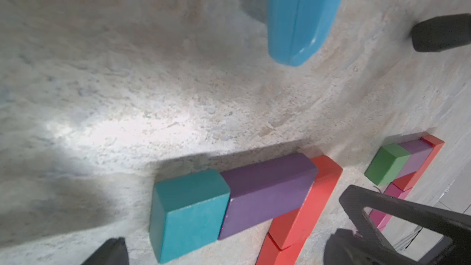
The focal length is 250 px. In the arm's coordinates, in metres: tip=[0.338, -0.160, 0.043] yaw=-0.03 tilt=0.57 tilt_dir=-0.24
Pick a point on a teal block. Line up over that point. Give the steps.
Teal block: at (188, 211)
Going straight down, the gripper lands at: (210, 216)
Gap right in the image ≈ -0.009 m
Gap up in the image ≈ 0.011 m
Image right, in the arm's axes = (cos(yaw), sin(yaw)) = (cos(-0.03), sin(-0.03)) = (1.000, -0.030)
Image up, in the arm's axes = (-sin(yaw), cos(yaw)) = (0.030, 1.000)
Move = gap right × image right + gap up × image up = -0.009 × (1.000, -0.030) + 0.011 × (0.030, 1.000) = (-0.009, 0.011) m
New position = tip + move = (0.338, -0.160) + (-0.009, 0.011) = (0.329, -0.149) m
Distance to move = √((-0.009)² + 0.011²) = 0.014 m
Lined up already (within 0.02 m)? 0.014 < 0.02, so yes
